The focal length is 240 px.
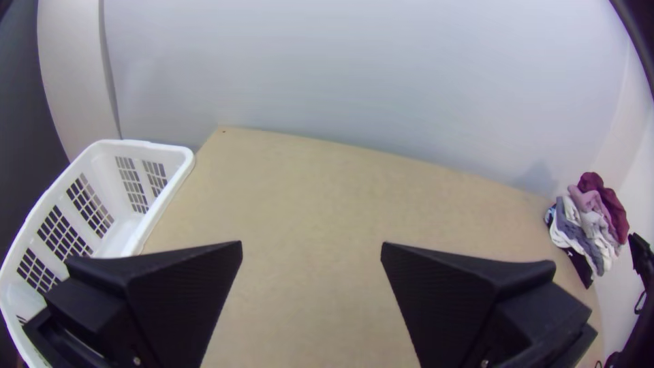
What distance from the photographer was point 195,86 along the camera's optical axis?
0.460 meters

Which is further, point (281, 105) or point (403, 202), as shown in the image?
point (281, 105)

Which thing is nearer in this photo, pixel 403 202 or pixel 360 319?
pixel 360 319

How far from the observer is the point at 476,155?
1.733 ft

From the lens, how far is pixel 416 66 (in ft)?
1.334

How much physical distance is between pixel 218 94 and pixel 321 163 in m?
0.285

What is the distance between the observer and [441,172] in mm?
509

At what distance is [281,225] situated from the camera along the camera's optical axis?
0.344m

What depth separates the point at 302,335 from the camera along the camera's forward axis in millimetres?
232

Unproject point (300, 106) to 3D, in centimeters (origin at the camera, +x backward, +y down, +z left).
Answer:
(-49.2, -17.9, 2.1)

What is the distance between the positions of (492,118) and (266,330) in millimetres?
663

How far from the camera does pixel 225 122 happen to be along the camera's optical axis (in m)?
0.522

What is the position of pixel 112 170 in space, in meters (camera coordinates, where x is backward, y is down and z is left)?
(-0.478, -0.049, 0.551)

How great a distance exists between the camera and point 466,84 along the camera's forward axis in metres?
0.411

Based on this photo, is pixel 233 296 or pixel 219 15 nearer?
pixel 233 296

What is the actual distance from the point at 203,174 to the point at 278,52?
281mm

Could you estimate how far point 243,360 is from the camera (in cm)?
19.9

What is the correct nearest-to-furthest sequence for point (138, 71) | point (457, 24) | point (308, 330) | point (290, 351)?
point (290, 351) → point (308, 330) → point (457, 24) → point (138, 71)

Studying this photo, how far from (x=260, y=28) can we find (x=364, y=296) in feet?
1.622

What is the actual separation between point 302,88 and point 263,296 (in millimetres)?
399

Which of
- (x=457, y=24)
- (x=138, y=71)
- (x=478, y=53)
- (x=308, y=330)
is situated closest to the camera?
(x=308, y=330)

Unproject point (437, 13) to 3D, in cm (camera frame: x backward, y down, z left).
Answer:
(-31.9, -34.7, -25.1)

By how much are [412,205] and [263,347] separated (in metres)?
0.344
